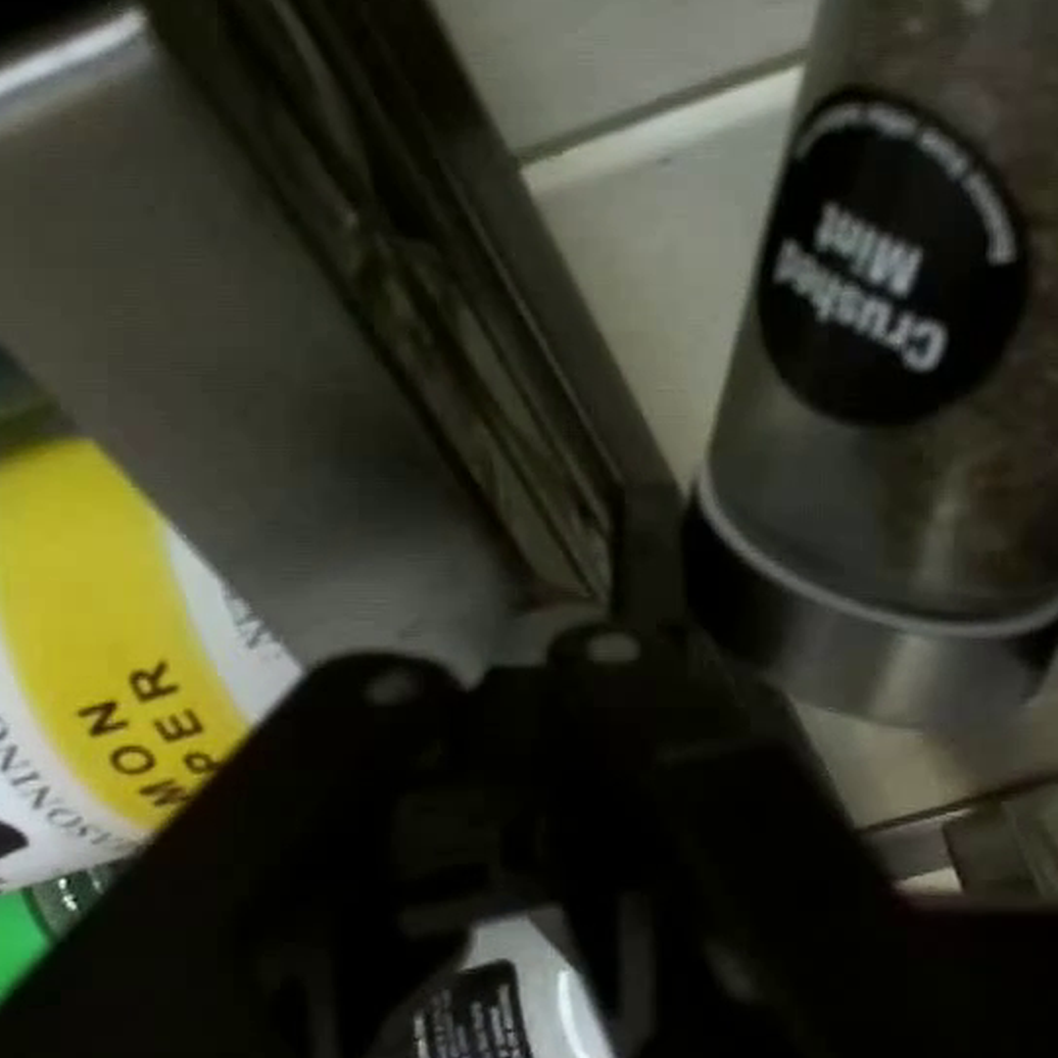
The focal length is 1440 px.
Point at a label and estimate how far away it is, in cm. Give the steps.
Position in the image: (894, 259)
Endpoints: (843, 420), (942, 124)
Span in pixels = sqrt((942 - 843)^2 + (420 - 124)^2) = 312 px
Real span: about 2.9 cm
Depth = focal length * real span / span in pixels = 1440 * 2.9 / 312 = 13.4 cm
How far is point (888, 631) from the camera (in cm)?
14.2
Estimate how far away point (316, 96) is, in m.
0.159
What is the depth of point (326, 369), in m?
0.115
